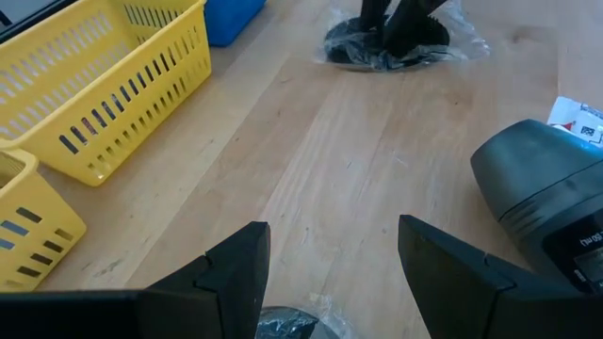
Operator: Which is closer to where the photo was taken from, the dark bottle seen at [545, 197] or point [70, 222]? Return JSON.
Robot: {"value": "dark bottle seen at [545, 197]"}
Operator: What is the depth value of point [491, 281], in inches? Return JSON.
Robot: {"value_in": 2.4}
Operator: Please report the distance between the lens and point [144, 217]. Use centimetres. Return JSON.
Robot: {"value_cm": 16.6}
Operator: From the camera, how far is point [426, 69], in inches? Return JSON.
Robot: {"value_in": 8.4}
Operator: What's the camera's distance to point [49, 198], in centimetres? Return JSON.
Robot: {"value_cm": 13.6}
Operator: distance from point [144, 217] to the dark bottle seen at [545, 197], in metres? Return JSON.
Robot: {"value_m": 0.184}
